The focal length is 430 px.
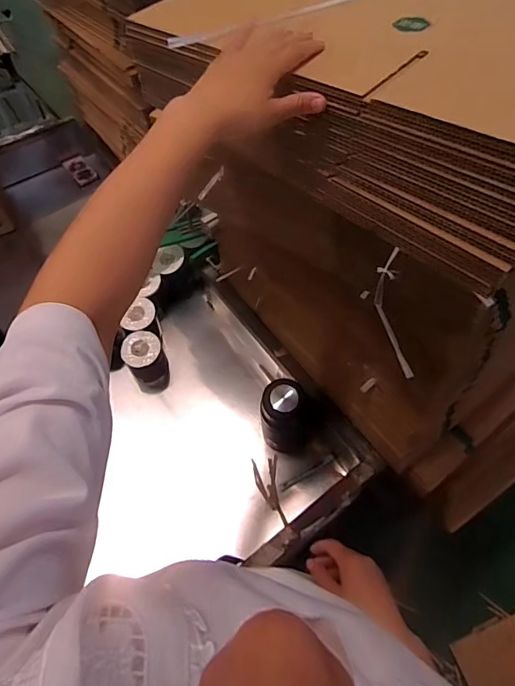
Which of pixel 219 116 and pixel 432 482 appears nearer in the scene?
pixel 219 116

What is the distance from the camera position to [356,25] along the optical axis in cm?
41.9

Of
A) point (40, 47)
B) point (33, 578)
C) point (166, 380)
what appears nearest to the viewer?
point (33, 578)

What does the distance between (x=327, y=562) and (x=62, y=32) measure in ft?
4.258

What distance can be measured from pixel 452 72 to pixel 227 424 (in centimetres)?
92.5

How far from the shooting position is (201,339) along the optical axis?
3.880ft

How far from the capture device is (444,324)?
2.013 feet

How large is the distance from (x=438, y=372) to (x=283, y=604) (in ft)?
1.340

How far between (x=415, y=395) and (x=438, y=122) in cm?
44.3

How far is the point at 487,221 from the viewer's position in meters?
0.356

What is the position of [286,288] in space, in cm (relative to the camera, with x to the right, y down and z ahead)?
(5.7, -11.4, 84.7)

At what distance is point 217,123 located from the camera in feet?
1.158

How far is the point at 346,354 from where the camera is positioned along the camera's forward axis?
2.567 ft

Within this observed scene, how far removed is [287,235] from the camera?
2.469 ft

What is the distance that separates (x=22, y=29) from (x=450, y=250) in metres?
2.583

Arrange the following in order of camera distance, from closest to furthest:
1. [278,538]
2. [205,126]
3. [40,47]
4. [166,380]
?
1. [205,126]
2. [278,538]
3. [166,380]
4. [40,47]

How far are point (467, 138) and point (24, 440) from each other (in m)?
0.380

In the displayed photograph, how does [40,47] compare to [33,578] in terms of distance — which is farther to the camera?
[40,47]

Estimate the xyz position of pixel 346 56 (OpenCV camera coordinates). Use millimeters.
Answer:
(90, -288, 392)

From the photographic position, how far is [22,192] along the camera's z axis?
1.407m

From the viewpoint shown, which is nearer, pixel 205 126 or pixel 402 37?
pixel 205 126

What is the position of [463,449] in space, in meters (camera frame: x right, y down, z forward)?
(0.385, 0.189, 0.865)

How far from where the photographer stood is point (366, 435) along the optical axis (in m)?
0.849
